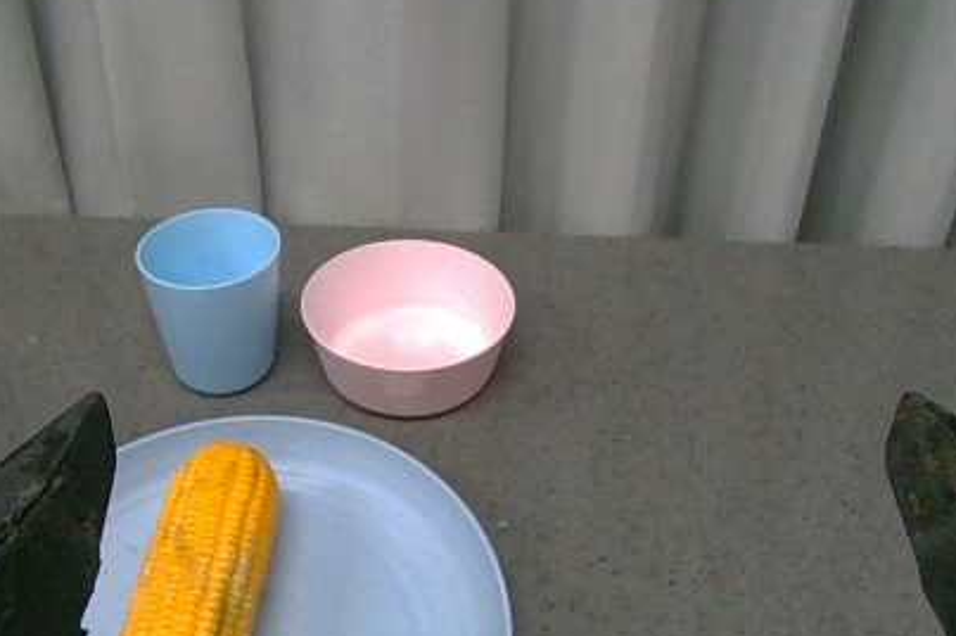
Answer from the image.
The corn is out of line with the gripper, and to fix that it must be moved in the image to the right.
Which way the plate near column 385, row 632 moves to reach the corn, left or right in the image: left.
